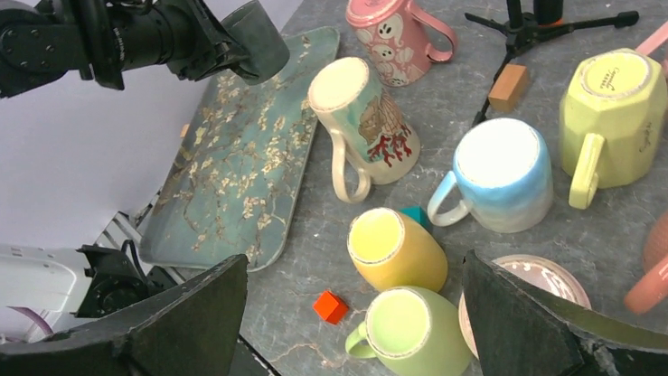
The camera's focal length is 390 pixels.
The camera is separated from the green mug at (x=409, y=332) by 301 mm.
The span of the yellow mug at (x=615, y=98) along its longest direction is 123 mm.
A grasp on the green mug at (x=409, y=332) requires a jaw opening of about 71 mm.
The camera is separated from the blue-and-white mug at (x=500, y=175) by 336 mm.
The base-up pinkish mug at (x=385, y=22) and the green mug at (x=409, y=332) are 366 mm apart.
